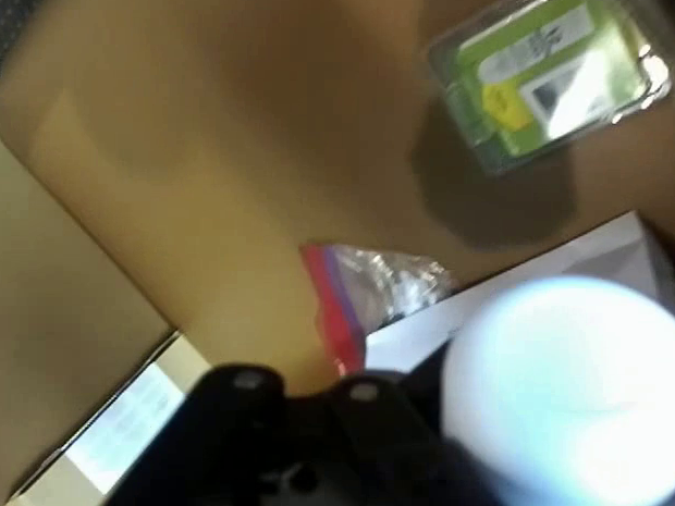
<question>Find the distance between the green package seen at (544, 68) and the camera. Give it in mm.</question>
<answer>482 mm</answer>
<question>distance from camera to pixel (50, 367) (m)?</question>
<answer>0.726 m</answer>
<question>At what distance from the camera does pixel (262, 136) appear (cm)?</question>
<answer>61.2 cm</answer>
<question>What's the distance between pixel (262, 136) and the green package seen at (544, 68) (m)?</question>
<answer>0.224 m</answer>
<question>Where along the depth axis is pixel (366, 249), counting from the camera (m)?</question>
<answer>0.614 m</answer>
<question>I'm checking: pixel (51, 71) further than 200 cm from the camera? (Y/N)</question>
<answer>N</answer>
